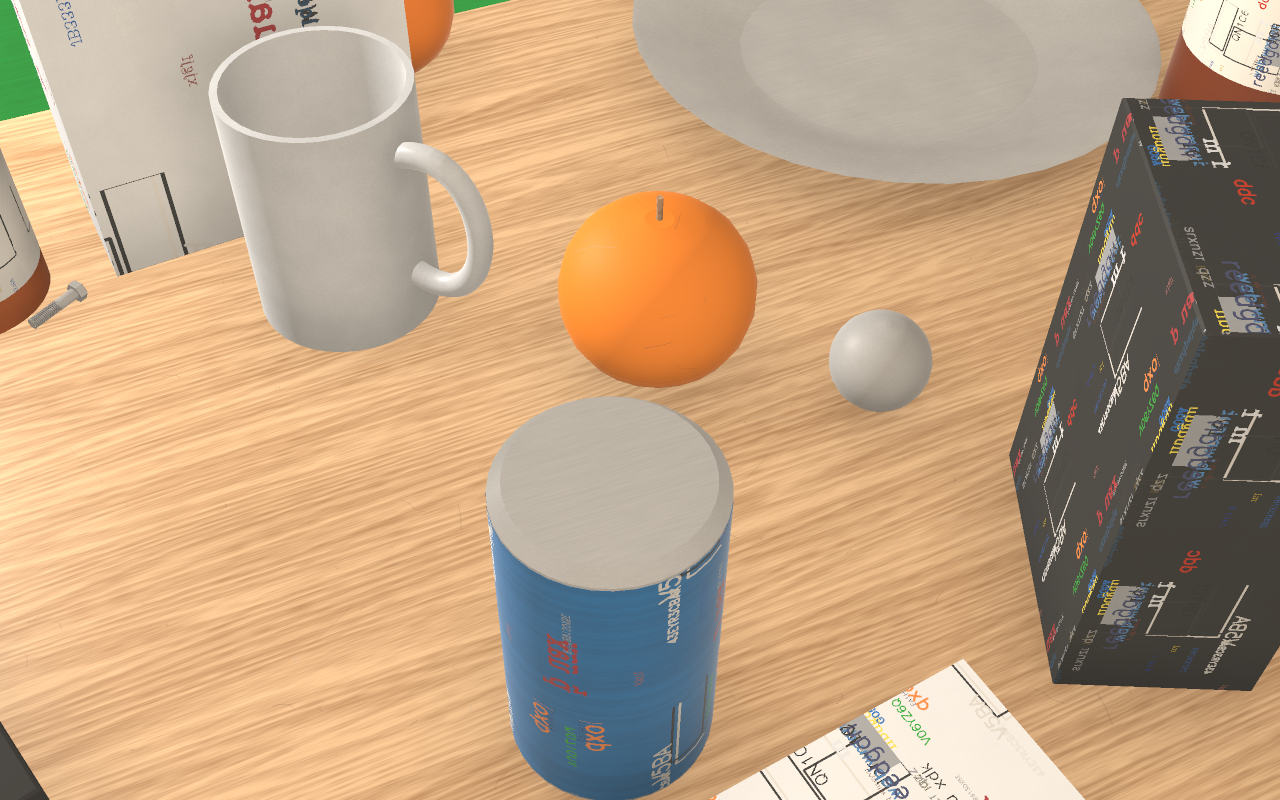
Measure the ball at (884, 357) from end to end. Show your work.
Physical size ≈ 3.9 cm
Edges: (834, 383), (926, 337)
Apparent size = √((926 − 834)² + (383 − 337)²) = 103 px
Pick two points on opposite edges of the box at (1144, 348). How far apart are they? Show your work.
Physical size ≈ 19.2 cm
Edges: (1144, 98), (1144, 686)
Apparent size = 686 − 98 = 588 px
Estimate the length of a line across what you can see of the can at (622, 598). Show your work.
Physical size ≈ 6.2 cm
Edges: (497, 598), (723, 598)
Apparent size = 723 − 497 = 226 px
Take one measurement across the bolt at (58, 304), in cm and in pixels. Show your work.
Physical size ≈ 2.7 cm
Edges: (30, 325), (83, 286)
Apparent size = √((83 − 30)² + (325 − 286)²) = 66 px
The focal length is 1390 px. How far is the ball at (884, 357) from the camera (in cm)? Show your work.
Depth = focal length × physical size / apparent size = 1390 × 3.9 / 103 = 52.6 cm
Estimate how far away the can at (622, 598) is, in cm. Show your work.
Depth = focal length × physical size / apparent size = 1390 × 6.2 / 226 = 38.1 cm
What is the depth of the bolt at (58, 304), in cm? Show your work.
Depth = focal length × physical size / apparent size = 1390 × 2.7 / 66 = 56.9 cm
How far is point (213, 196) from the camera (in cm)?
59.5
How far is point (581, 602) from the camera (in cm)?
35.3
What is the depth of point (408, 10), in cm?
65.6
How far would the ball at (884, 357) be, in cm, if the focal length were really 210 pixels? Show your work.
Depth = focal length × physical size / apparent size = 210 × 3.9 / 103 = 8.0 cm
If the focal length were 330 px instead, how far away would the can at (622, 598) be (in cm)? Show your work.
Depth = focal length × physical size / apparent size = 330 × 6.2 / 226 = 9.1 cm
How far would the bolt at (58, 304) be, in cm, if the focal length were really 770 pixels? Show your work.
Depth = focal length × physical size / apparent size = 770 × 2.7 / 66 = 31.5 cm
